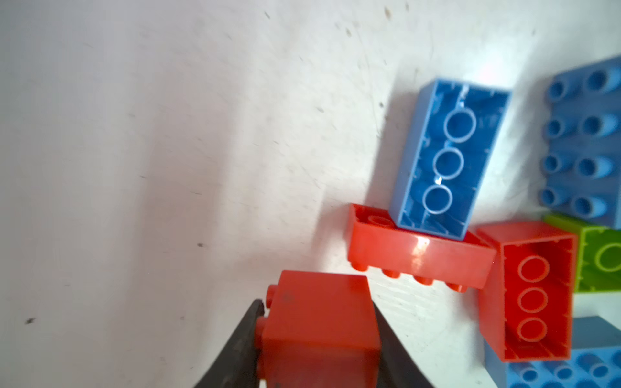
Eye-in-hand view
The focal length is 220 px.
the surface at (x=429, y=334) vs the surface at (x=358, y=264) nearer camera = the surface at (x=358, y=264)
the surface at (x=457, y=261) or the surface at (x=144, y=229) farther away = the surface at (x=144, y=229)
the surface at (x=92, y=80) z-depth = 0.133 m
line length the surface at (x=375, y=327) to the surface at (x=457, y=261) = 0.053 m
